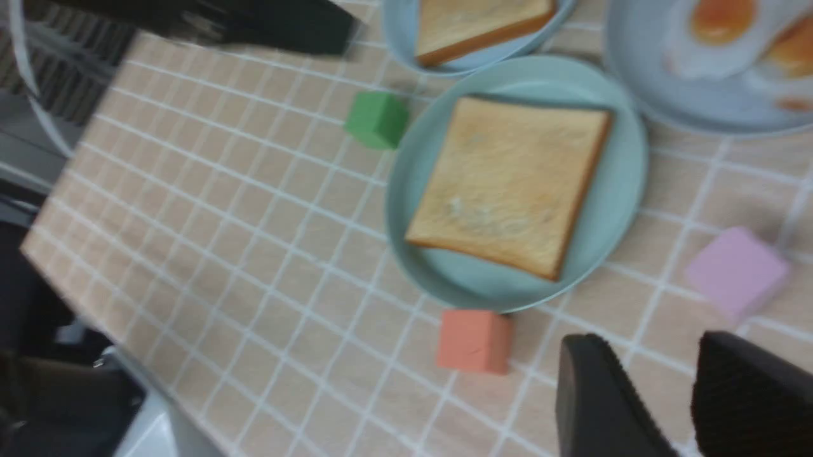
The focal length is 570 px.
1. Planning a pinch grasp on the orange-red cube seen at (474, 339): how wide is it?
~47 mm
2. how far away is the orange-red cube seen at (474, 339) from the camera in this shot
~360 mm
